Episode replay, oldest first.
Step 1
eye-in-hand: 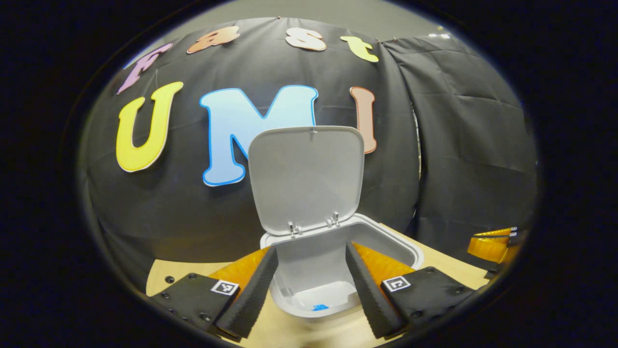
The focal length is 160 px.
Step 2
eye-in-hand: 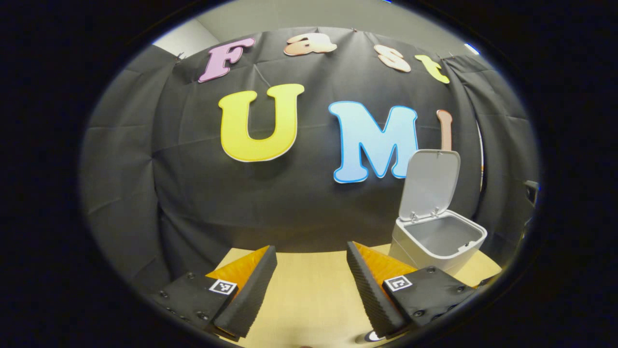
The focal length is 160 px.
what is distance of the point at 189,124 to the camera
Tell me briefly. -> Close to 47.8 cm.
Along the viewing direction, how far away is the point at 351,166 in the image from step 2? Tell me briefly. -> 53.0 cm, roughly.
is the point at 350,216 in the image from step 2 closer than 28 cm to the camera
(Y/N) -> N.
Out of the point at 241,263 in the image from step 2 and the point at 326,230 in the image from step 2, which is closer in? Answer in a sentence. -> The point at 241,263 in the image from step 2 is closer.
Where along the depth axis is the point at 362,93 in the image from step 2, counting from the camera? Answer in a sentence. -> It's roughly 48.8 cm from the lens.
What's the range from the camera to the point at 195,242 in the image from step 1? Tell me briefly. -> Maybe 39.2 cm.
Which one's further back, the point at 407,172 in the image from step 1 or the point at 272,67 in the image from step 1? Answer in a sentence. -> That's the point at 407,172 in the image from step 1.
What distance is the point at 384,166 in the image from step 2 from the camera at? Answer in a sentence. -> The point at 384,166 in the image from step 2 sits about 53.1 cm away.
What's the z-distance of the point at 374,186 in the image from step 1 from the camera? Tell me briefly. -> 54.2 cm.
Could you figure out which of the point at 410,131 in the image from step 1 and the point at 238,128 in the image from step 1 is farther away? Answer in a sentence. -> I'd go with the point at 410,131 in the image from step 1.
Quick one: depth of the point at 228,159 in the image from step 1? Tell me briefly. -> Roughly 39.0 cm from the viewpoint.
